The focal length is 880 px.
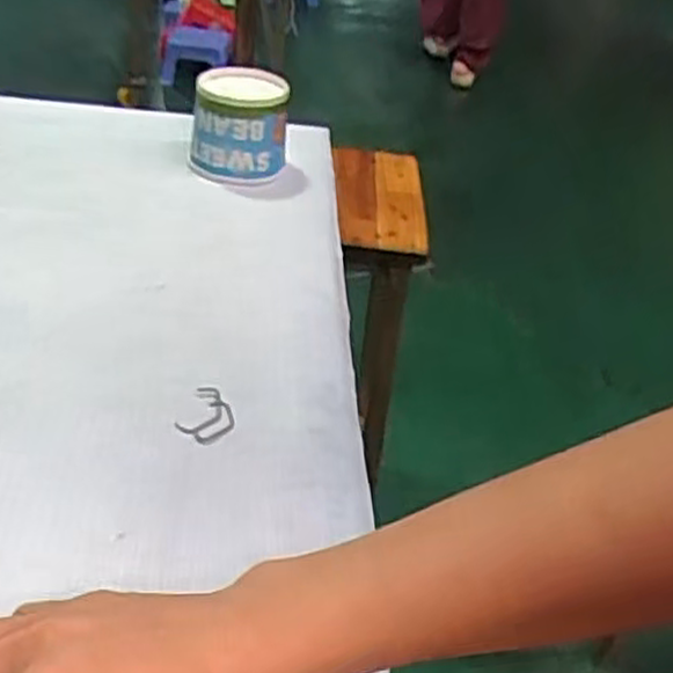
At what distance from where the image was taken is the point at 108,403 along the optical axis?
1.696ft

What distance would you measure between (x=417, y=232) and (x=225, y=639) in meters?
0.874

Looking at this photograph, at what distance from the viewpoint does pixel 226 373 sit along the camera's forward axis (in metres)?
0.547

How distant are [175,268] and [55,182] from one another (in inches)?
6.07

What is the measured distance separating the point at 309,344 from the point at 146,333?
0.108 m

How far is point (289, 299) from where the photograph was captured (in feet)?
2.086

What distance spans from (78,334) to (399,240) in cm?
59.2

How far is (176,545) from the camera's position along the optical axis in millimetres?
434

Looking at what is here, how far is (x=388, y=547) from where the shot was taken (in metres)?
0.313

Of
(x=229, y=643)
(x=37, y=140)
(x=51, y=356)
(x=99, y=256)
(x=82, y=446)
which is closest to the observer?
(x=229, y=643)

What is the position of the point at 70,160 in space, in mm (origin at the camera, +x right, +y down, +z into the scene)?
(-228, -150, 750)

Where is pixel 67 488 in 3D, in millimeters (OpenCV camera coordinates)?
(-144, 81, 459)

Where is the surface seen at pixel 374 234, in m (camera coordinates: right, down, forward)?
(0.046, -0.124, 1.099)

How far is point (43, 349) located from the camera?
0.551m

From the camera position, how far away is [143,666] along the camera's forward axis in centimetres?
27.5

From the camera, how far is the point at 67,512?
0.443 metres

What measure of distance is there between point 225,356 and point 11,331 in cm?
14.1

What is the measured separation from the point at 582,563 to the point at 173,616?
0.143 m

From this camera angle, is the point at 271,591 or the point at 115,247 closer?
the point at 271,591

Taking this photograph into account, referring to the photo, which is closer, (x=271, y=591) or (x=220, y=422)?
(x=271, y=591)

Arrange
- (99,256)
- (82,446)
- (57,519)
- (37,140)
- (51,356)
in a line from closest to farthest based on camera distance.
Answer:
(57,519), (82,446), (51,356), (99,256), (37,140)

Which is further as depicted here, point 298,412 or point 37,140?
point 37,140

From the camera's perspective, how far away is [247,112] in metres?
0.754
